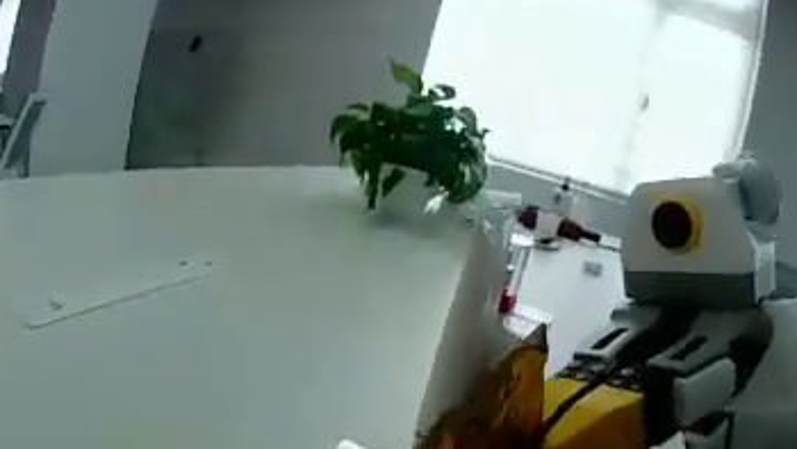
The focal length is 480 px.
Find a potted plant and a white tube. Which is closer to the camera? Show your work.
Potted plant: pixel (415, 142), depth ≈ 102.3 cm
White tube: pixel (465, 324), depth ≈ 27.6 cm
Depths: 27.6 < 102.3
Closer to the camera: white tube
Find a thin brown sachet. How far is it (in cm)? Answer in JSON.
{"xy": [483, 409], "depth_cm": 13.2}
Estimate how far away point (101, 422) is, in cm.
25.7
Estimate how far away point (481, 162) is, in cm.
116.1
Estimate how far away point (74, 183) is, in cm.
74.4
